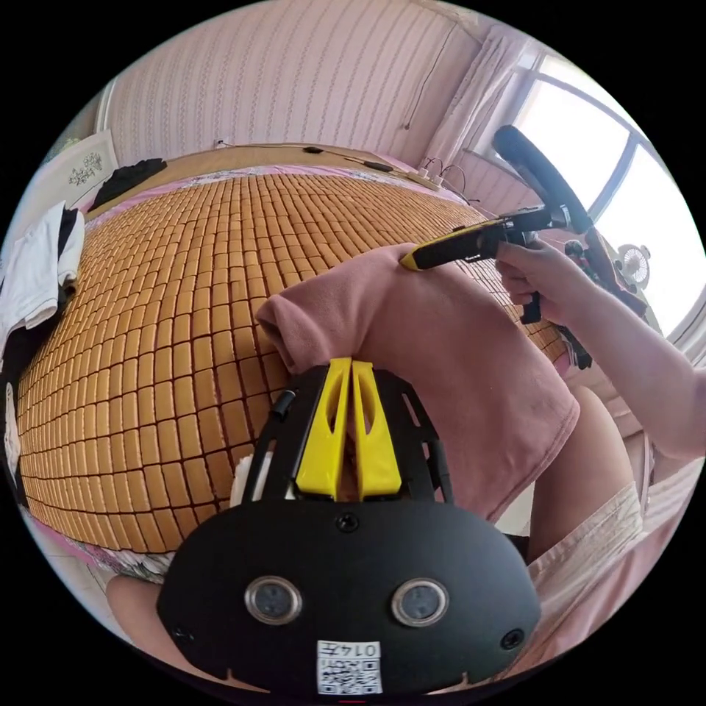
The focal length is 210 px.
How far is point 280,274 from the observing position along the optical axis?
253 millimetres

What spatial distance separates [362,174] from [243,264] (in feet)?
2.485

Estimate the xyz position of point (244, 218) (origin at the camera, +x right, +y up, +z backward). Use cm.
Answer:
(-21.5, 27.3, -30.7)

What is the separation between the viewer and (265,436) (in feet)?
0.242

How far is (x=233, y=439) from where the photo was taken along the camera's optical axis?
5.74 inches

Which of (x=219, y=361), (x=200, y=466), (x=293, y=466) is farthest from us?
(x=219, y=361)

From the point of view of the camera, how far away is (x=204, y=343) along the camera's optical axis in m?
0.176

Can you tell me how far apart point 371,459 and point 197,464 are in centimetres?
15.5

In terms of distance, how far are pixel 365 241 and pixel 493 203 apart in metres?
1.617

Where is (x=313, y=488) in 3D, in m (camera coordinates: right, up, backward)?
(-0.014, -0.041, -0.059)

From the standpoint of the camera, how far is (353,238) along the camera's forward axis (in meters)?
0.340

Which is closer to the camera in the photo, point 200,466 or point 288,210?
point 200,466

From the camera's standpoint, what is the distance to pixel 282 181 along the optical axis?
437 mm

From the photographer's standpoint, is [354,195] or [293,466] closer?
[293,466]

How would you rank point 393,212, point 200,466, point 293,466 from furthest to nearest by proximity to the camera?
point 393,212, point 200,466, point 293,466

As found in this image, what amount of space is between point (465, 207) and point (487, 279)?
0.759 meters

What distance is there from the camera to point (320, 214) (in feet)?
1.188

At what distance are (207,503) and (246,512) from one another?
12.9cm

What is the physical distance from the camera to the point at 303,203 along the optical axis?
377mm

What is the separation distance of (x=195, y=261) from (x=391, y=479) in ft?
1.156

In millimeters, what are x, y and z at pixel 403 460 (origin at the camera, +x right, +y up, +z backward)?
(17, -35, -68)

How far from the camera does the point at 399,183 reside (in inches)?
27.57
